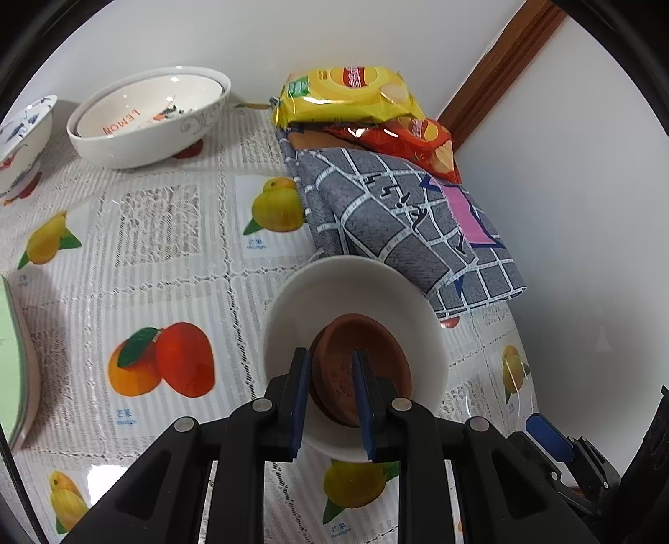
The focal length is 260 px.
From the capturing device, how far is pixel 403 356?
0.156 metres

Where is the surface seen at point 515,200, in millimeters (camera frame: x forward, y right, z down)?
(373, 350, -172)

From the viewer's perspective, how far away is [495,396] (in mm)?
239

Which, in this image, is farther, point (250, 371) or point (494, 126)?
point (494, 126)

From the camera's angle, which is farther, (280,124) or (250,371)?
(280,124)

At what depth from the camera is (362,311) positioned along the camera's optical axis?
178mm

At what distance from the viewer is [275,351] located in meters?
0.127

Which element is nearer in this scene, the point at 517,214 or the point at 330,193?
the point at 330,193

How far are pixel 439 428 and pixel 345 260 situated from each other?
0.369 feet

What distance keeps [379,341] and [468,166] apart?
1.627ft

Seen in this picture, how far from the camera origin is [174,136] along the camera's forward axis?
0.168m

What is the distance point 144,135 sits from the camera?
5.65 inches

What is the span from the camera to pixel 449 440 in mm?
65

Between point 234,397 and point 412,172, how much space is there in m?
0.282

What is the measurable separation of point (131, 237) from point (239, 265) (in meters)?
0.104

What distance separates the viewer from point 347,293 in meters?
0.171

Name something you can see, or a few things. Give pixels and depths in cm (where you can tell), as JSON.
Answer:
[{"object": "folded grey checked cloth", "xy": [397, 222], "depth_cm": 17.7}, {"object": "white bowl", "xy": [335, 285], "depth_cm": 16.5}, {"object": "green plate", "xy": [13, 356]}, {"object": "brown clay bowl", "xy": [376, 356]}, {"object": "blue-patterned bowl", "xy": [25, 134]}]

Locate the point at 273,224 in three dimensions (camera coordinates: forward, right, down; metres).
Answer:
(0.226, -0.052, -0.061)
